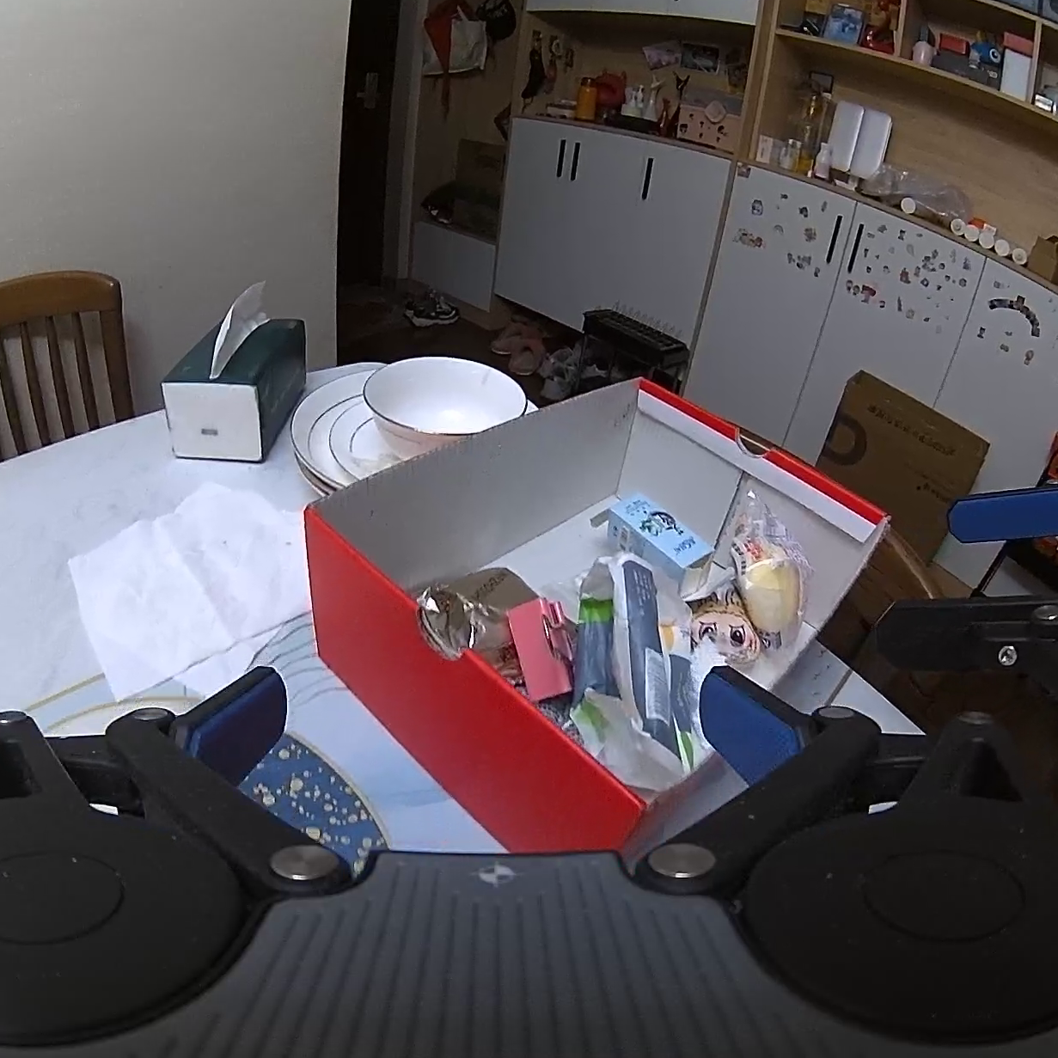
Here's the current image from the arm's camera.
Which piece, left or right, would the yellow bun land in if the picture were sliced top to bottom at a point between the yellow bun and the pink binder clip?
right
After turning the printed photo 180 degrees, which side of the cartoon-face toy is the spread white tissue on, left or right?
right
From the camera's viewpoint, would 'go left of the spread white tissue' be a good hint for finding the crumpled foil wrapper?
no
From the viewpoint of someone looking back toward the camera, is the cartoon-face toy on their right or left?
left
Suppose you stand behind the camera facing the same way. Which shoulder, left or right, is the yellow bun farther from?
left
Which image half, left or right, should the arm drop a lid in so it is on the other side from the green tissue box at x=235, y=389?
right
